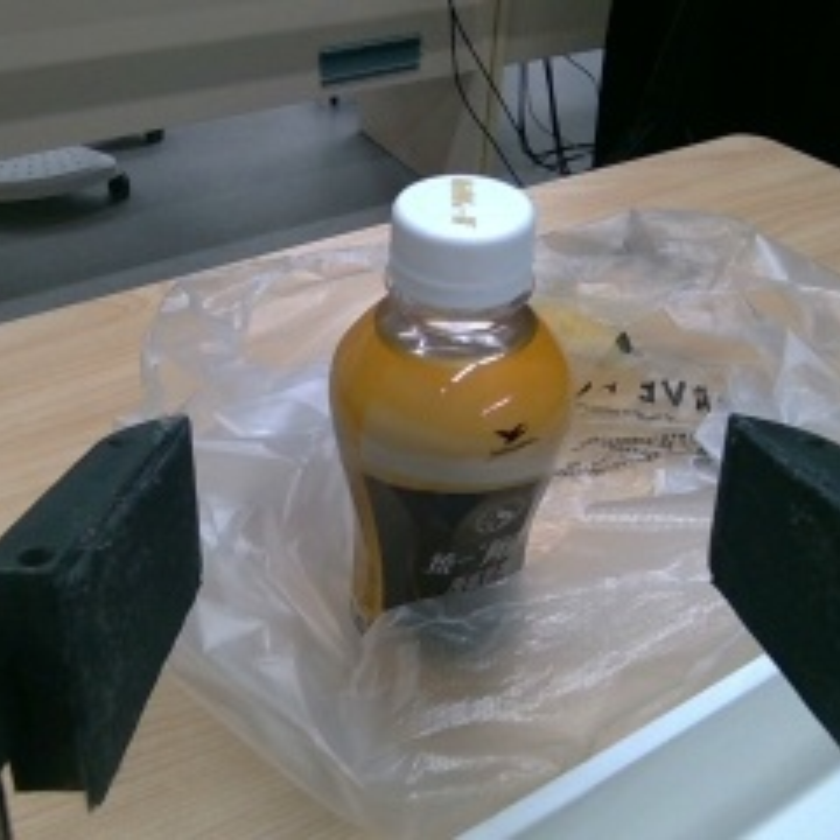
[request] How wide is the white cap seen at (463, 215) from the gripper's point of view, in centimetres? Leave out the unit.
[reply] 2.8
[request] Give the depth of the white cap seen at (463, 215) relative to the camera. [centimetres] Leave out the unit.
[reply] 15.2
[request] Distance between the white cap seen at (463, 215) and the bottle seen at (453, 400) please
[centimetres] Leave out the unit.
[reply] 3.8
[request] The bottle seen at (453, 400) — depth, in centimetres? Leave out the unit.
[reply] 16.1
